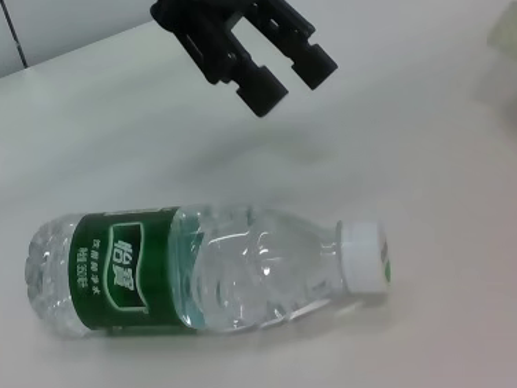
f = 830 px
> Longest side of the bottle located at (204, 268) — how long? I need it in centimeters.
It comes to about 18.1 centimeters.
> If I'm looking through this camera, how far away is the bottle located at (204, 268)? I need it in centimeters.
Depth: 38.8 centimeters.
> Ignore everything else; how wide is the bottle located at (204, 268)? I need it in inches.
Around 2.3 inches across.
